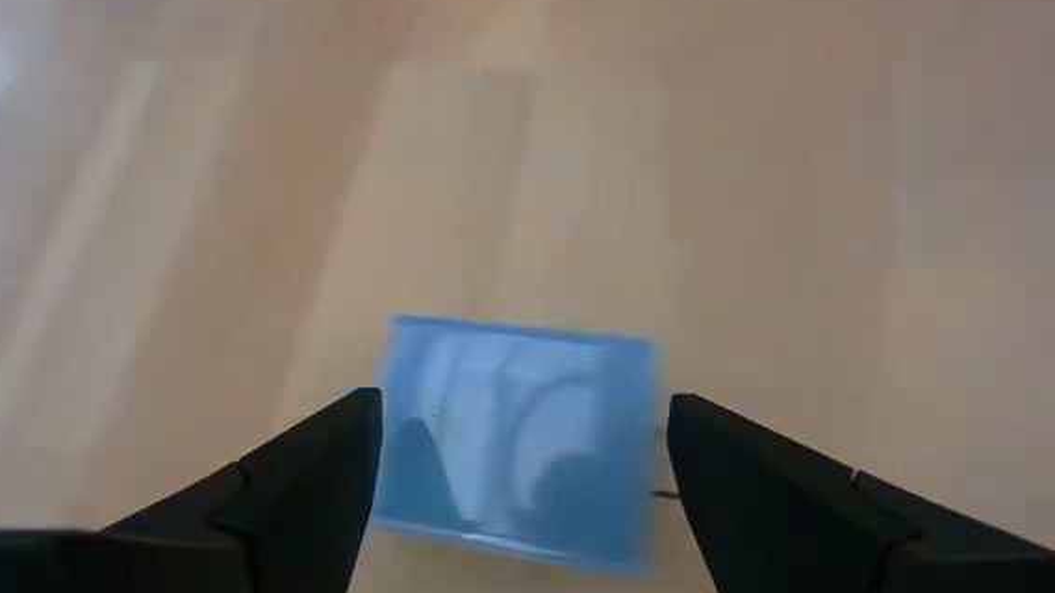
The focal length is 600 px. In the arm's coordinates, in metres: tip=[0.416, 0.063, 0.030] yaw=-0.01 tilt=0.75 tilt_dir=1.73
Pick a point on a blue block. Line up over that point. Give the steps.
Blue block: pixel (514, 438)
Where the gripper would land: (525, 422)
Offset right in the picture ≈ -0.002 m
Offset up in the picture ≈ -0.003 m
Picture right, in the arm's axes = (cos(yaw), sin(yaw)) = (cos(-0.01), sin(-0.01)) = (1.000, -0.010)
Picture up, in the arm's axes = (-sin(yaw), cos(yaw)) = (0.010, 1.000)
Move = offset right · picture right + offset up · picture up = -0.002 · (1.000, -0.010) + (-0.003) · (0.010, 1.000) = (-0.002, -0.003) m
New position = tip + move = (0.416, 0.063) + (-0.002, -0.003) = (0.414, 0.060) m
Distance to move = √((-0.002)² + (-0.003)²) = 0.004 m
Lined up to begin with (within 0.02 m)? 0.004 < 0.02, so yes
